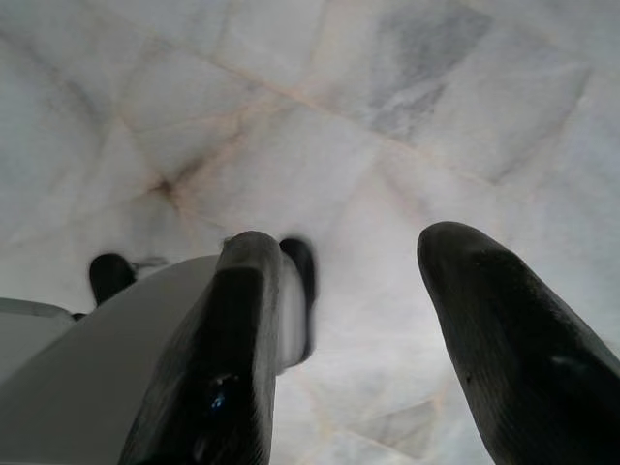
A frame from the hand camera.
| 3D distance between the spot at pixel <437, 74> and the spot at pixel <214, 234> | 44.9 cm |
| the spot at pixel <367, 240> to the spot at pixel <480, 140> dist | 24.7 cm |
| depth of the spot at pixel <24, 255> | 63.9 cm |
